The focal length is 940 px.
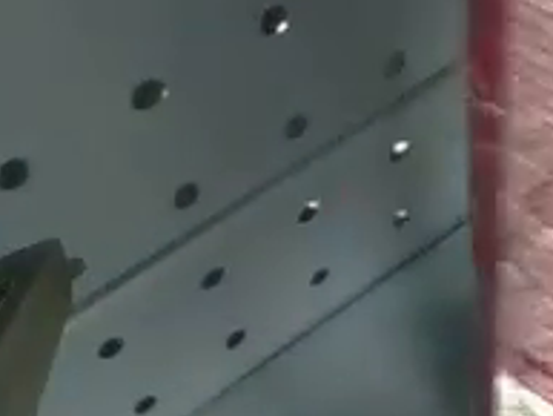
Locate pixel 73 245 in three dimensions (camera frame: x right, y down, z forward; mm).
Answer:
(-34, 7, 162)

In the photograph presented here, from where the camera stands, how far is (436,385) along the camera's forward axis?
20.9cm

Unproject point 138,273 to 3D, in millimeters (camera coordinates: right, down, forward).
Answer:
(-25, 13, 176)

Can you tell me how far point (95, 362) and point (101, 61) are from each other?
65 mm

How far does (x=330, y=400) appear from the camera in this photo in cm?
21.0

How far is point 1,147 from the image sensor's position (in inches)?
5.63

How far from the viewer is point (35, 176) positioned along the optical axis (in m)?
0.150

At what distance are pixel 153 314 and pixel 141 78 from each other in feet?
0.173

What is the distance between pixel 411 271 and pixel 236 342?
0.163 ft

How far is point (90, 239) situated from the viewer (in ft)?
0.537

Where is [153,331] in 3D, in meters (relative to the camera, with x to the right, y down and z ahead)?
(-0.024, 0.025, 0.188)

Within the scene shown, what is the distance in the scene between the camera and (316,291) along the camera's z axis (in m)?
0.215

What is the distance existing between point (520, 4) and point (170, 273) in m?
0.094

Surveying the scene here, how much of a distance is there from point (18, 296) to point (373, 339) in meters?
0.119

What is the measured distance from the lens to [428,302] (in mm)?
223

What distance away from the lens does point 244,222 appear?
0.185 m

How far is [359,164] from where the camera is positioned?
0.197 metres
